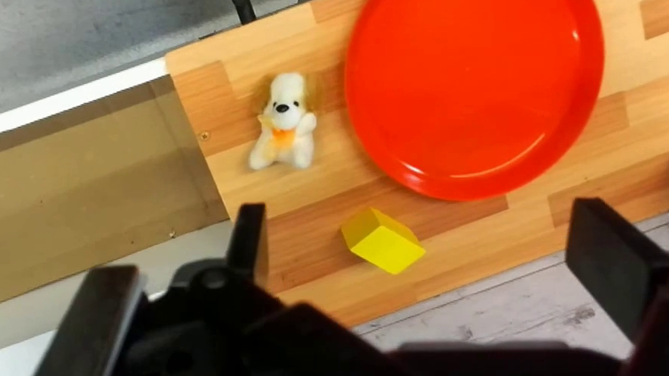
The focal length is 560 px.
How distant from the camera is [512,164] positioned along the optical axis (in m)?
0.400

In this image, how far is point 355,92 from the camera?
14.84 inches

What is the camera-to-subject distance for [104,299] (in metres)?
0.100

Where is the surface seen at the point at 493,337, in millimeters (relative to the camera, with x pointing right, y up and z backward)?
(104, -97, -370)

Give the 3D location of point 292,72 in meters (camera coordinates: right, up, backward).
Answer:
(-0.028, 0.077, -0.368)

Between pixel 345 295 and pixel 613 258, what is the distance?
0.308 m

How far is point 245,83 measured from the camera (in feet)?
1.250

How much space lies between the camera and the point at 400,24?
0.375 m

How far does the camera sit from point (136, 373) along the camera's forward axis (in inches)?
3.82

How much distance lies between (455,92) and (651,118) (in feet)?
0.482

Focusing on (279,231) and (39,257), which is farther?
(39,257)

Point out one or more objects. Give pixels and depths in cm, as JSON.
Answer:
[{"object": "orange bow", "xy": [283, 138], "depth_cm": 36.7}, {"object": "wooden counter", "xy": [667, 57], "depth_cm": 39.5}, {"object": "round orange-red plate", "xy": [473, 64], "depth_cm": 38.5}]

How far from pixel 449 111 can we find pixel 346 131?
0.243ft

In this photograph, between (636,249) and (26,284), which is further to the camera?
(26,284)

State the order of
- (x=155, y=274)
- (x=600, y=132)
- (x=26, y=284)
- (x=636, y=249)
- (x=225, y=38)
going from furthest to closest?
(x=26, y=284) > (x=155, y=274) > (x=600, y=132) > (x=225, y=38) > (x=636, y=249)

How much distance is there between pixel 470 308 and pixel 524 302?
0.122 ft

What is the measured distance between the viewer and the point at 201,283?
0.111 m

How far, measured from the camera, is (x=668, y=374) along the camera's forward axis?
0.076 meters
